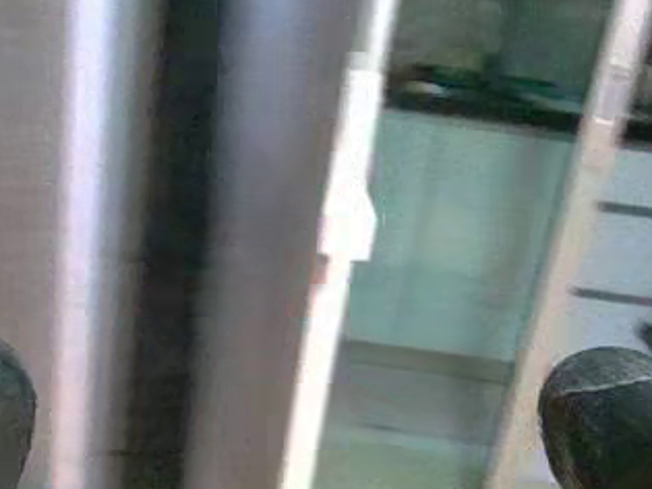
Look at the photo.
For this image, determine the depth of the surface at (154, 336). It's 130 millimeters away.
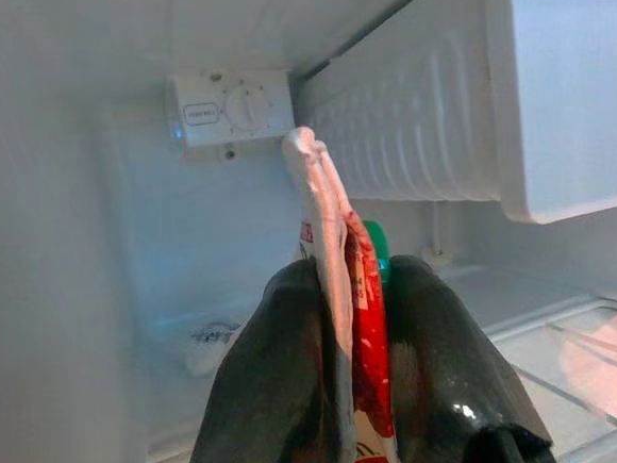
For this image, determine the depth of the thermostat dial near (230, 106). It's 313 millimeters away.
